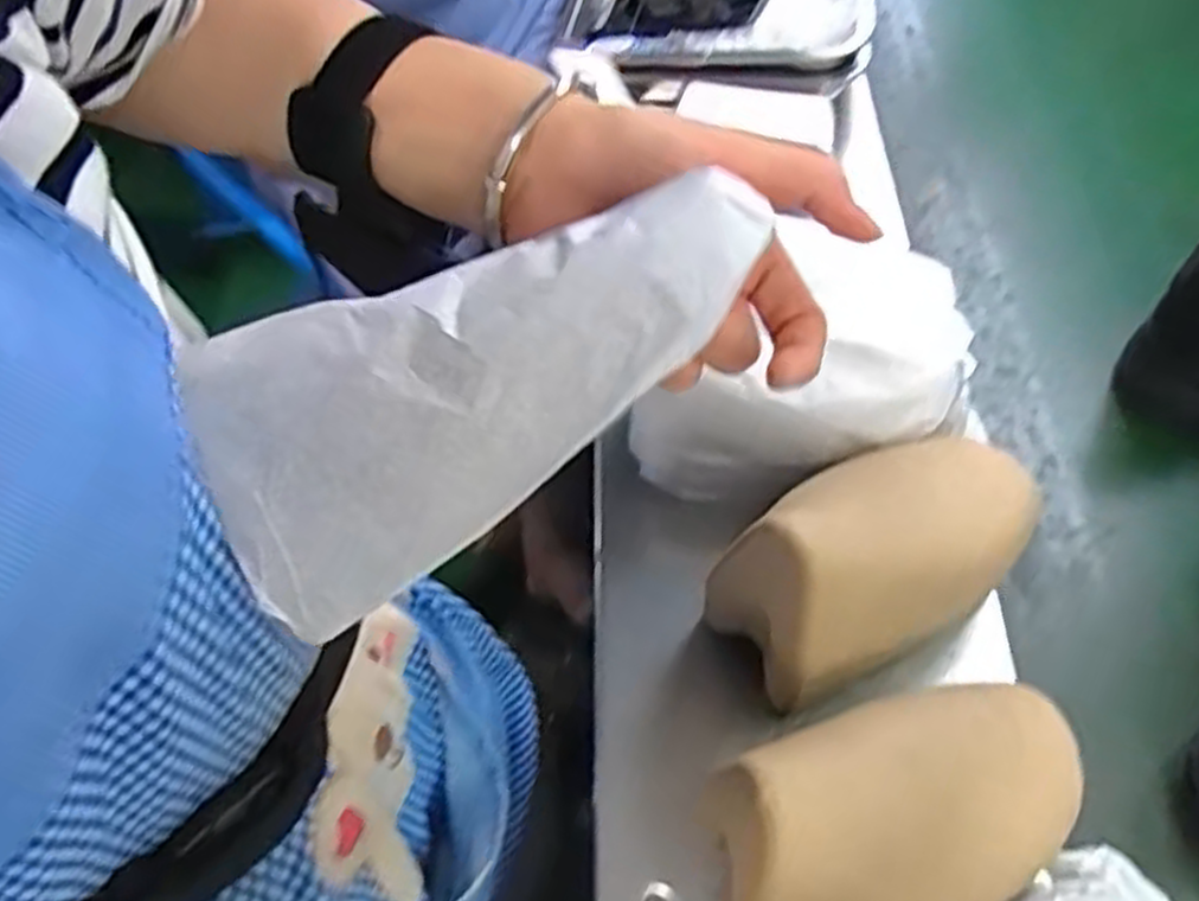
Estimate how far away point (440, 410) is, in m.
0.235
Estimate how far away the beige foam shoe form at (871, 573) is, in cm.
49.3
